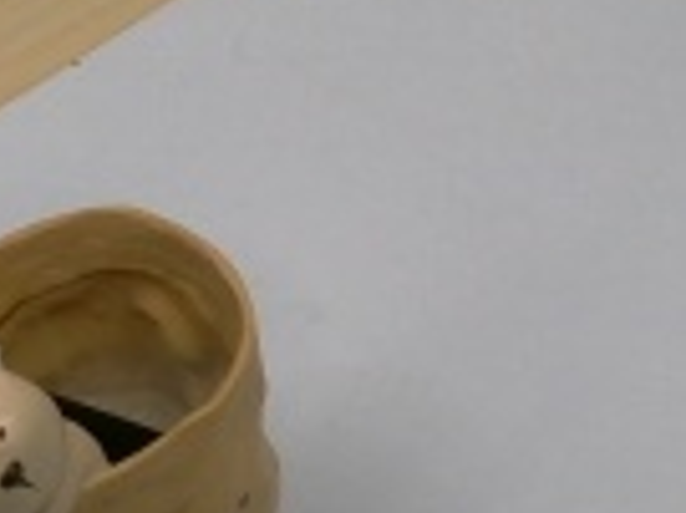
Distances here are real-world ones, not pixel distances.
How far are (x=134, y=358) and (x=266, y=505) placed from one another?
4.7 cm

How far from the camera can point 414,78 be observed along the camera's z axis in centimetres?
37.7

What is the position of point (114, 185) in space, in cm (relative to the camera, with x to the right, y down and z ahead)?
(-7.3, -2.2, 34.6)

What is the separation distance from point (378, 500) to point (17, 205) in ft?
0.495

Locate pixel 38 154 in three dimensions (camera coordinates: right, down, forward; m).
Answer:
(-0.100, -0.033, 0.356)

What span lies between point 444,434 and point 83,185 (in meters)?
0.142

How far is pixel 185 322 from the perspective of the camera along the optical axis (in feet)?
0.799

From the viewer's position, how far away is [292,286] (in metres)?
0.316

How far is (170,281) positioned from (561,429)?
0.110 metres

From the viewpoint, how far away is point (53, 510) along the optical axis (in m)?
0.182

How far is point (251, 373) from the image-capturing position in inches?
8.30

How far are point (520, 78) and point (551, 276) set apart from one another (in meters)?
0.087

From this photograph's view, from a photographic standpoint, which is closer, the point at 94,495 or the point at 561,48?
the point at 94,495

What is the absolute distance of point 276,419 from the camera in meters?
0.286

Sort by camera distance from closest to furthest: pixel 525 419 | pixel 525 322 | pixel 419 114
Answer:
pixel 525 419
pixel 525 322
pixel 419 114

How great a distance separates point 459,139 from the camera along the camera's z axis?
356 mm

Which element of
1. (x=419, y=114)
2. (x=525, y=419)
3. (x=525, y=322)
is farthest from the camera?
(x=419, y=114)

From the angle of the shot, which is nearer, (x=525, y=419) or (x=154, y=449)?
(x=154, y=449)

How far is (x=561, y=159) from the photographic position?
35.0 centimetres

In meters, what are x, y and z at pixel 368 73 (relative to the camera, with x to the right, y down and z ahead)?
(0.008, -0.062, 0.380)

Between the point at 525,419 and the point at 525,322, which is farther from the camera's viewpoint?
the point at 525,322

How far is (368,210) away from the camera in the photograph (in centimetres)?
33.6

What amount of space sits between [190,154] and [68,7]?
0.435 feet
